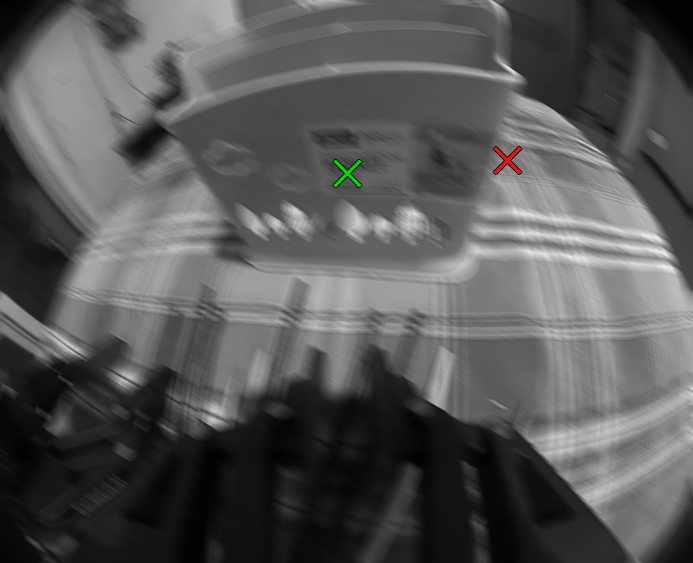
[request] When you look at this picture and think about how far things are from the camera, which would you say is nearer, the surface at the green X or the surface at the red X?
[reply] The surface at the green X.
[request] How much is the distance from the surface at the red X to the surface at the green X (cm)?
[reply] 18.1 cm.
